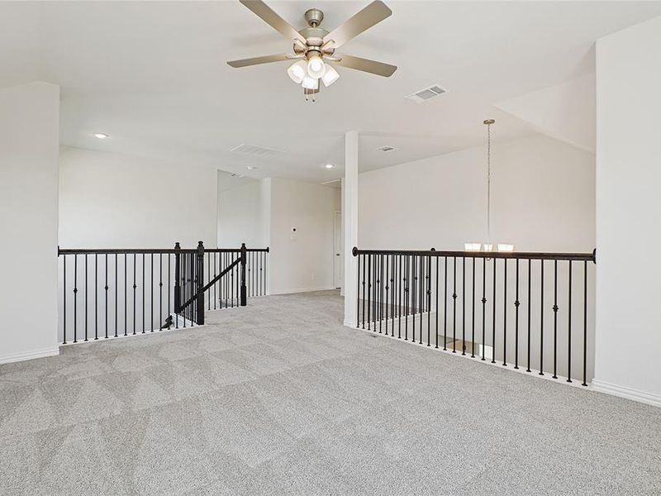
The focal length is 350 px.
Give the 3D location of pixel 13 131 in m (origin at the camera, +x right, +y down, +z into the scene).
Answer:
(-2.94, -1.08, 3.21)

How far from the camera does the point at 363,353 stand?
3.54 m

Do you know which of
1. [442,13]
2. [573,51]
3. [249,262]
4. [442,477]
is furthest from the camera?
[249,262]

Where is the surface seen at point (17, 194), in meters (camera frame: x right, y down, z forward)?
(-2.90, -0.50, 3.21)

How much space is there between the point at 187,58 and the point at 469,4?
2.21 m

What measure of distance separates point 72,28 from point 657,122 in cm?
419

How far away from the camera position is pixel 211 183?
23.7 ft

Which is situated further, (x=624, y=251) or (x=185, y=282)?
(x=185, y=282)

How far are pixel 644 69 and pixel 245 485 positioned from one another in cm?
360

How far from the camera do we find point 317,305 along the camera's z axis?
637 cm

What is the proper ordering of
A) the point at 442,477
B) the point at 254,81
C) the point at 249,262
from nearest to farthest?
the point at 442,477 < the point at 254,81 < the point at 249,262

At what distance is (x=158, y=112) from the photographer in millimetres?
4163

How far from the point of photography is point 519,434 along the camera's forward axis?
201cm

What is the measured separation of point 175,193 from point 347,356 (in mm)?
5130

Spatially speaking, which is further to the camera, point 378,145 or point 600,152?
point 378,145

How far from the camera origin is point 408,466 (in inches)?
67.6

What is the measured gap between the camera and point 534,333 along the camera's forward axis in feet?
16.9

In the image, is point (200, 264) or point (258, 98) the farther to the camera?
point (200, 264)

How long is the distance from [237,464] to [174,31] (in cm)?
288

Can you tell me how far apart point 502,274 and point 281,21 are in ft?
15.7

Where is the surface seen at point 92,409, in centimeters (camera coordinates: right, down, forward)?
(-155, 105, 226)

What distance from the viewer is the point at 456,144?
18.2ft

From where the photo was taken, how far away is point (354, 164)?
4.88 metres
